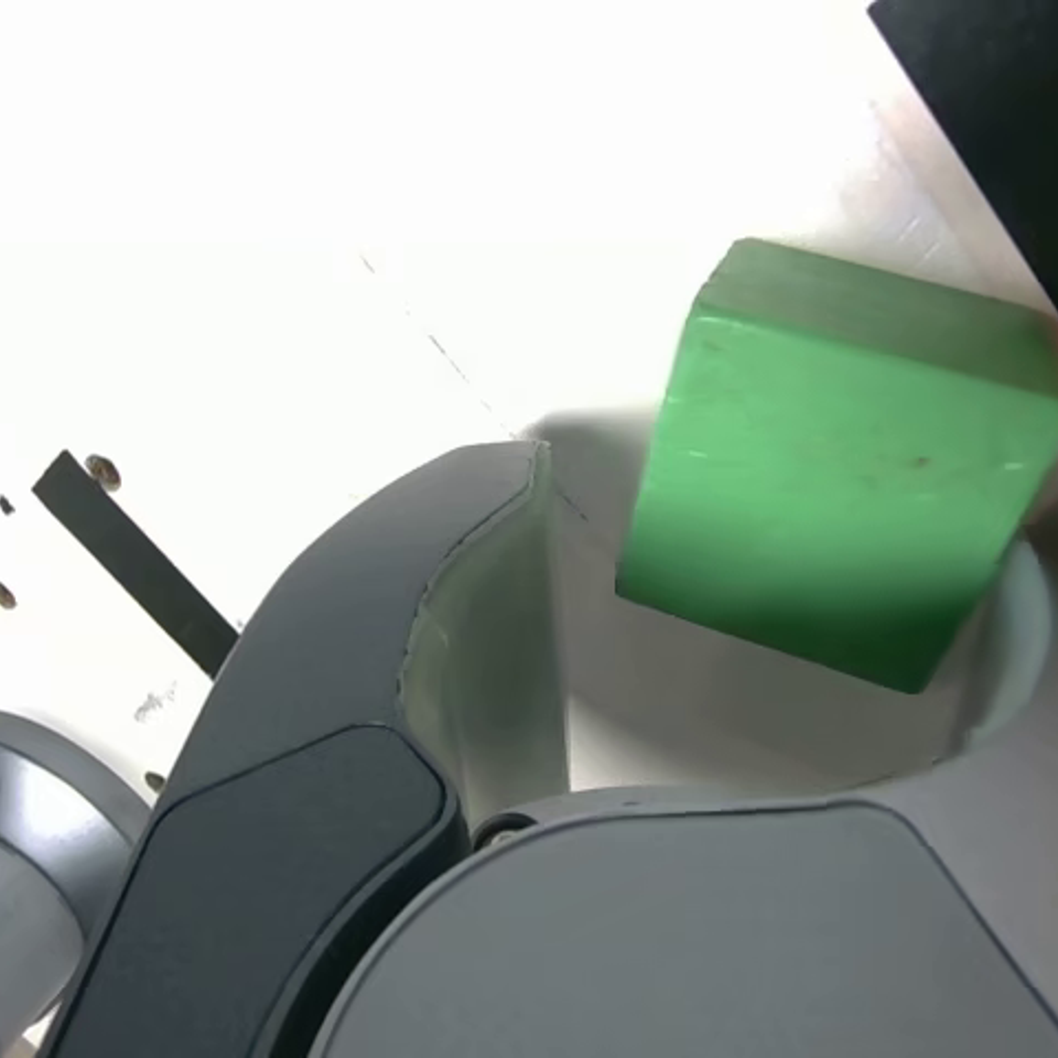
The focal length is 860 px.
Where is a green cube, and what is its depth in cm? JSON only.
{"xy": [843, 483], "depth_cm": 9.6}
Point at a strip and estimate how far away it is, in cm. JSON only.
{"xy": [137, 563], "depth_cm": 20.2}
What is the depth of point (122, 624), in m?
0.21
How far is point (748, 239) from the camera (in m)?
0.12
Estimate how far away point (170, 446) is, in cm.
18.1
